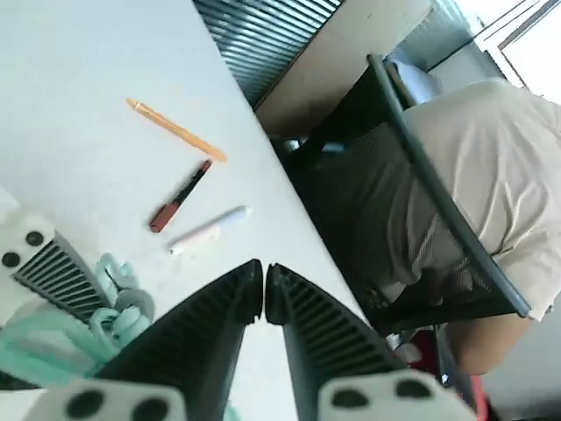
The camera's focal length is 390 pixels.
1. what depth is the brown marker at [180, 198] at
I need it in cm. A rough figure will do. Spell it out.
Forty-two centimetres
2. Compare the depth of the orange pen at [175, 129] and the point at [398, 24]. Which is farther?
The point at [398, 24]
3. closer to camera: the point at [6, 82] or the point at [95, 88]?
The point at [6, 82]
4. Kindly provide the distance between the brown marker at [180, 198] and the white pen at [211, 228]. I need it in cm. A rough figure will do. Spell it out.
Five centimetres
